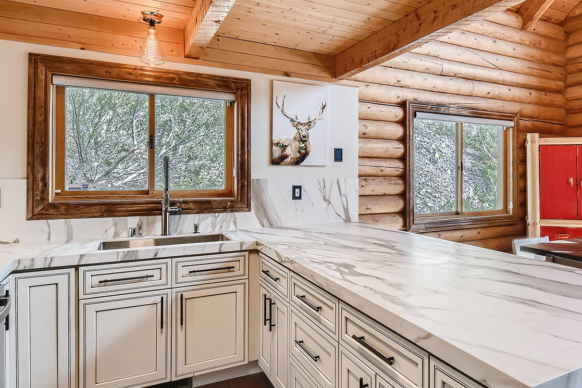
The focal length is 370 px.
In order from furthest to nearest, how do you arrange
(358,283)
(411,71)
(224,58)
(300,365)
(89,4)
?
1. (411,71)
2. (224,58)
3. (89,4)
4. (300,365)
5. (358,283)

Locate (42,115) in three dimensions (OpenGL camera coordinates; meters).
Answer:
(-1.52, 0.48, -2.23)

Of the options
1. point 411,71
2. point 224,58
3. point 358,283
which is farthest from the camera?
point 411,71

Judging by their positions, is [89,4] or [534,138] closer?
[89,4]

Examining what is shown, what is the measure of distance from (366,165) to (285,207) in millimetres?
918

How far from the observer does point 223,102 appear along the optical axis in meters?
2.84

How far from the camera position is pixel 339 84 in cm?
315

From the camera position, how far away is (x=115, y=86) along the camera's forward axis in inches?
95.4

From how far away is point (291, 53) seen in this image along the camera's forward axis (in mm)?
2979

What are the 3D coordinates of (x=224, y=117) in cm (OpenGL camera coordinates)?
(-52, 60, -285)

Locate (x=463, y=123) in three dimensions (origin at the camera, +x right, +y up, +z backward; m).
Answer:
(1.84, 0.76, -3.94)

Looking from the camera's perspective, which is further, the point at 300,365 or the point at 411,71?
the point at 411,71

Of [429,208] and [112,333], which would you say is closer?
[112,333]

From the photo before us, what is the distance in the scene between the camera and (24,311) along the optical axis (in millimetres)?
1812

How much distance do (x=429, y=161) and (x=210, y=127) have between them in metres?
2.26

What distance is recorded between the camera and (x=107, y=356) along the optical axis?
1.99 metres

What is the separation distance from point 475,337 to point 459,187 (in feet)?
11.0

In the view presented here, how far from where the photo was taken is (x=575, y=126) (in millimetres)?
4512

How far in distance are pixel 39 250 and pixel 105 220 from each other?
0.46m

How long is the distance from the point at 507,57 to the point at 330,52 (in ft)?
7.80

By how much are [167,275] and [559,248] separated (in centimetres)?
257

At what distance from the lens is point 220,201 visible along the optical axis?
2708 mm

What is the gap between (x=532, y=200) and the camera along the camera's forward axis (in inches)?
164
